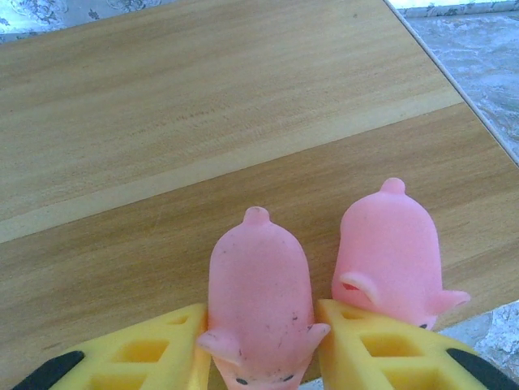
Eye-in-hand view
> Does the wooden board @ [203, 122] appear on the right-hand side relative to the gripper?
No.
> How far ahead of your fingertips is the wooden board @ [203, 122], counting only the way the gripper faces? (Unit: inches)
Roughly 2.8 inches.
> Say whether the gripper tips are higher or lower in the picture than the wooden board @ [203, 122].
Lower.
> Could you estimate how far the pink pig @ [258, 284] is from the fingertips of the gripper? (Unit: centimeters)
Roughly 1.5 centimeters.
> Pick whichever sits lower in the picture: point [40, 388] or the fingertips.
Point [40, 388].
